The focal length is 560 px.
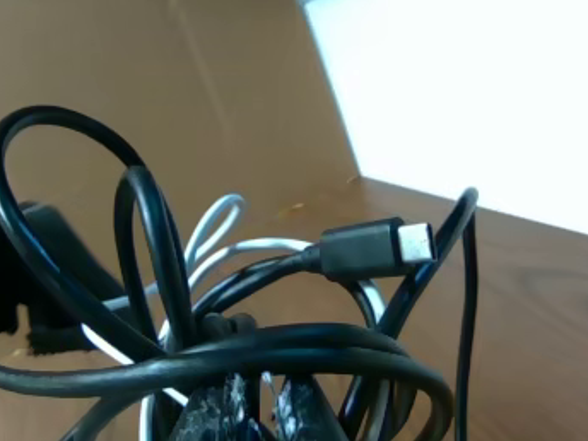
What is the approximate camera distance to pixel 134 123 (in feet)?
3.095

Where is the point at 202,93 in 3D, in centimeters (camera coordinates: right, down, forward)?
(-16.5, -22.8, 98.2)

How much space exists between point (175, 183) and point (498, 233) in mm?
546

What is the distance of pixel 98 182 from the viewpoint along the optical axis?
93.4cm

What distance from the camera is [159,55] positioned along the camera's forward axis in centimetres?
93.8

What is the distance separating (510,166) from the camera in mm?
748

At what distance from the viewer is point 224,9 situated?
3.172 feet

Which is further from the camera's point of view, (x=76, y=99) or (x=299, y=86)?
(x=299, y=86)

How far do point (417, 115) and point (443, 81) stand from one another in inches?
3.88

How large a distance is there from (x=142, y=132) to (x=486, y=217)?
1.884 feet

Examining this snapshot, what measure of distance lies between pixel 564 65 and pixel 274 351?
613 millimetres

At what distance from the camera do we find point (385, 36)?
2.809 ft

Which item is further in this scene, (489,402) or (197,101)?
(197,101)

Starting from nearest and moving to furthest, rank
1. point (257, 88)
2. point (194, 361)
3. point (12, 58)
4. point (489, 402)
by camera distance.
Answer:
point (194, 361), point (489, 402), point (12, 58), point (257, 88)

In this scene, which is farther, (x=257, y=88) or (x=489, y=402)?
(x=257, y=88)

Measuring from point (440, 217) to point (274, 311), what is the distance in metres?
0.290

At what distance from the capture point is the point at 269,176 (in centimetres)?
106.7

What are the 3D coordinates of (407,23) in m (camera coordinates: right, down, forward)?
(0.159, -0.279, 0.797)

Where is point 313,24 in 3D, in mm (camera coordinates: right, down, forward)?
(35, -363, 1033)

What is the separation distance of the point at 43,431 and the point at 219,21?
0.709m

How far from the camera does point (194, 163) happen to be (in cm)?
100.1

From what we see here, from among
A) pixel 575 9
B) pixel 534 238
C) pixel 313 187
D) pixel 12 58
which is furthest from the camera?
pixel 313 187

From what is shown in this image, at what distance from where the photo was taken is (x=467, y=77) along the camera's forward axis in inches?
29.10
